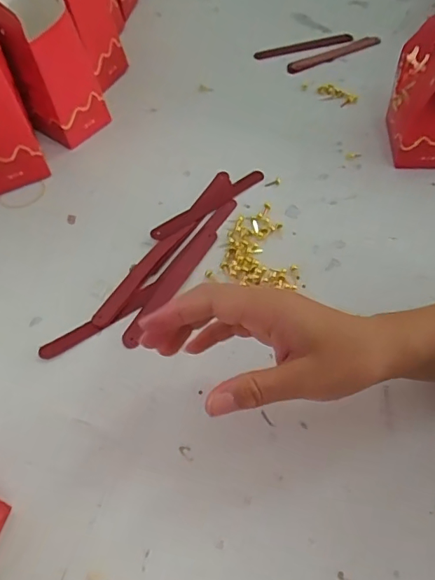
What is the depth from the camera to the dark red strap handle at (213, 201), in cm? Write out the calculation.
Edge pixels: (153, 239), (259, 171)
Actual span parallel to the image plane: about 12.0 cm
Span in pixels = sqrt((259 - 153)^2 + (239 - 171)^2) = 126 px
Focal length: about 480 px
Distance = focal length * actual span / span in pixels = 480 * 12.0 / 126 = 45.7 cm
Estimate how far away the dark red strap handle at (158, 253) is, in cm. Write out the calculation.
Edge pixels: (228, 174), (90, 322)
Actual span parallel to the image plane: about 18.2 cm
Span in pixels = sqrt((228 - 90)^2 + (322 - 174)^2) = 202 px
Distance = focal length * actual span / span in pixels = 480 * 18.2 / 202 = 43.2 cm
